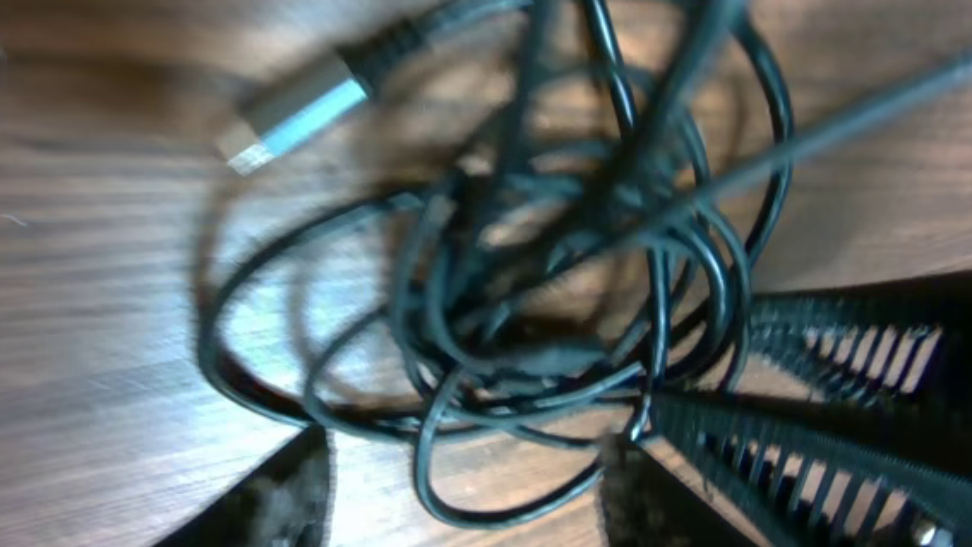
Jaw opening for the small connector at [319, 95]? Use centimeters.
Close to 1.1 centimeters.
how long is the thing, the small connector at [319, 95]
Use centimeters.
Approximately 2.9 centimeters.
